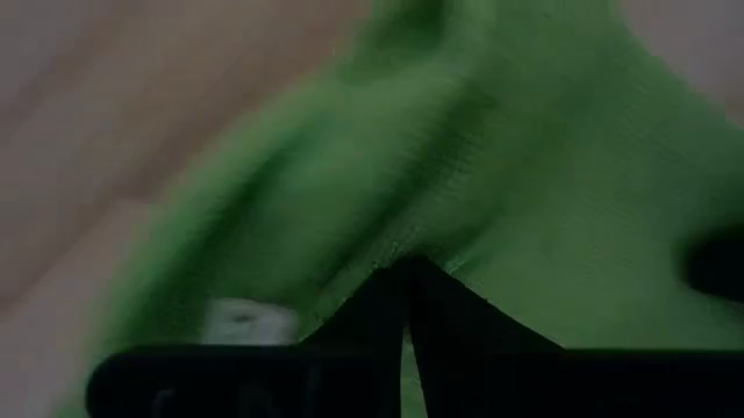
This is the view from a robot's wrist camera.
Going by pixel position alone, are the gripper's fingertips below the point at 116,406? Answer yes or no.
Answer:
No.
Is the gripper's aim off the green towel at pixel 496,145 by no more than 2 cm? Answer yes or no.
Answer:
No.
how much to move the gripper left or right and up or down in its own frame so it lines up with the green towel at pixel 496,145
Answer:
Right by 2.5 cm; up by 3.6 cm.
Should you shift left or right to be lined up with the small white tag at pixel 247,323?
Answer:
Left.
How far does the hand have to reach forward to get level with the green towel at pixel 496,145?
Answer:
1.3 cm.
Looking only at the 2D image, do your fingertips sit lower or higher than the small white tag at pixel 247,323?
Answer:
Higher.
